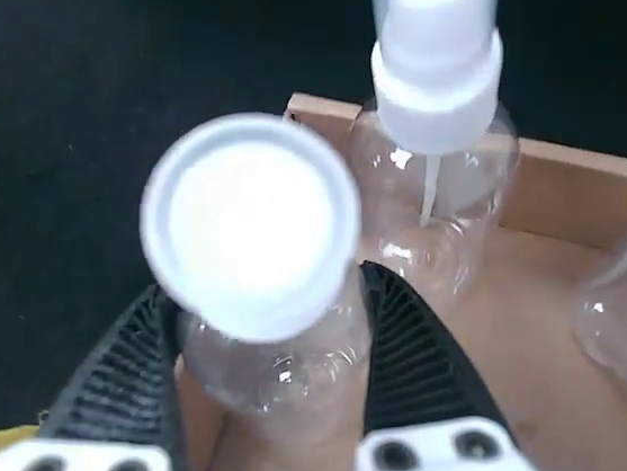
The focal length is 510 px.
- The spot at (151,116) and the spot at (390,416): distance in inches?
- 7.9 in
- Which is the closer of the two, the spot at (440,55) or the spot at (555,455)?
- the spot at (440,55)
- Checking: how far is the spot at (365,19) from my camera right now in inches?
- 9.6 in
